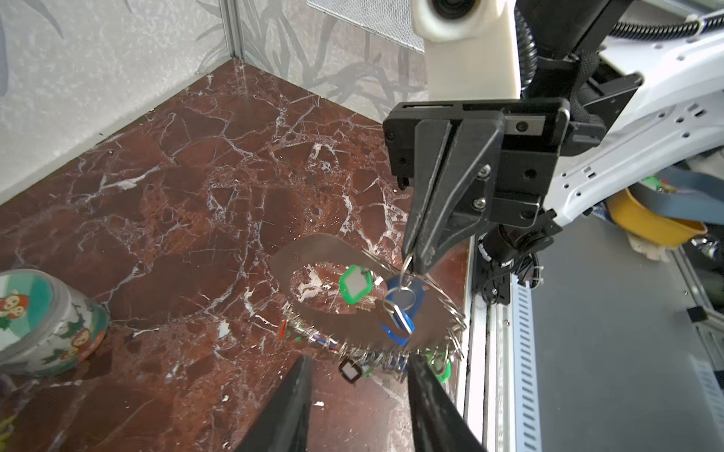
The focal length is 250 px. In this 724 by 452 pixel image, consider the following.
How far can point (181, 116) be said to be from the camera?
533mm

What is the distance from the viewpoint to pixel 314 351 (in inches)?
14.03

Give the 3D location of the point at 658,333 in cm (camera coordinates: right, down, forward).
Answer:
(59.3, 20.2, 50.5)

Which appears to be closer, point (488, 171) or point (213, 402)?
point (488, 171)

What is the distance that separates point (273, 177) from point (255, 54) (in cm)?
45.6

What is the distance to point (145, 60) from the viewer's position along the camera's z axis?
1.720ft

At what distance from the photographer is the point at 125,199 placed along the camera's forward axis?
413 mm

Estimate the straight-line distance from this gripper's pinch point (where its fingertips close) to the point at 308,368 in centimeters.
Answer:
1.8

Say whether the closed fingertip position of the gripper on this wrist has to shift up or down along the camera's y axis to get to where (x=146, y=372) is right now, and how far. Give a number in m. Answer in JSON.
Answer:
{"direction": "down", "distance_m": 0.115}

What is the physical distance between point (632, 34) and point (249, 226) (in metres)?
0.509

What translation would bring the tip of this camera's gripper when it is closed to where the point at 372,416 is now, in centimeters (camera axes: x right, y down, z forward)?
(1.7, 18.4, 23.8)

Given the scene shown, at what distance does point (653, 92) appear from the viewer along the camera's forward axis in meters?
0.221

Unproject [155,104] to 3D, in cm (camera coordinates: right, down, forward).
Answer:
(-43.7, -24.0, 54.1)

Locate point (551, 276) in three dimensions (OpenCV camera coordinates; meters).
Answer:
(0.394, 0.100, 0.523)

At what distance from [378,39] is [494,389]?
702mm

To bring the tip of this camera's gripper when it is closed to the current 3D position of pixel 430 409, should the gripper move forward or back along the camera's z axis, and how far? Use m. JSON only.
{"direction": "back", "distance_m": 0.026}

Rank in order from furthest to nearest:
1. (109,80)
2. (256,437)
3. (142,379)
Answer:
(109,80)
(142,379)
(256,437)

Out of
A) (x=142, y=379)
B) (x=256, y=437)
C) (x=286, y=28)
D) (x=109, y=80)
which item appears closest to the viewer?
(x=256, y=437)

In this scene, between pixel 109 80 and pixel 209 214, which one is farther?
pixel 109 80

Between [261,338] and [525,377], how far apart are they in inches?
16.05

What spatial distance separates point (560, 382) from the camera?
0.410 meters

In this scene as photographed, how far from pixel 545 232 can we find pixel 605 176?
9.8cm

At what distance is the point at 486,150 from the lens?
0.423 ft

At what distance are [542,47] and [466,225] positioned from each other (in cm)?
12.8

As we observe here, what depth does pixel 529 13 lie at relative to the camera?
164 mm

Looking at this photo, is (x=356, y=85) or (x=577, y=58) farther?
(x=356, y=85)

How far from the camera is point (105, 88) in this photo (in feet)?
1.558
